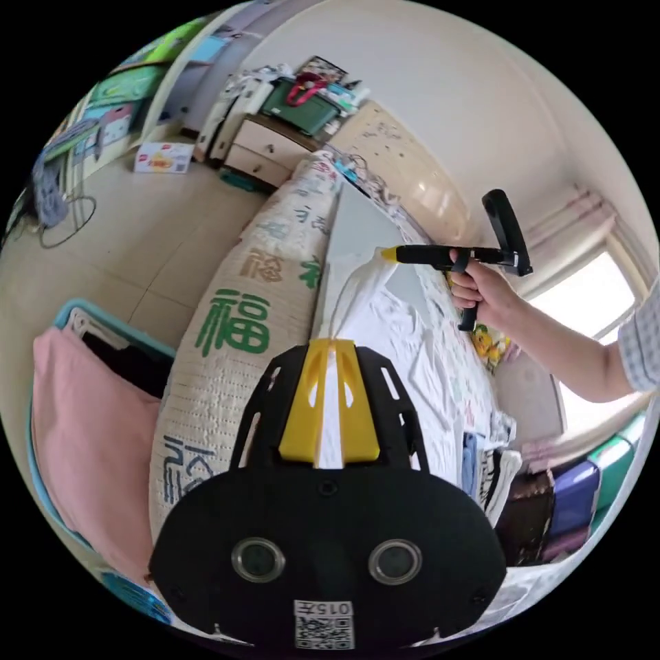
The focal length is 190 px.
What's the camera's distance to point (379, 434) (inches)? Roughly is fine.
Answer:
3 in.
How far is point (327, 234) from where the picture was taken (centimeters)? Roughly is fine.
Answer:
57 cm.
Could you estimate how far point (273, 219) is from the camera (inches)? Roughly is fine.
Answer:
19 in.
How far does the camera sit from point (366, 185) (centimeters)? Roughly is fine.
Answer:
128 cm.
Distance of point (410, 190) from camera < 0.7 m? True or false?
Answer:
False.
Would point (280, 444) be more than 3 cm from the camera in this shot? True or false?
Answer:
True.
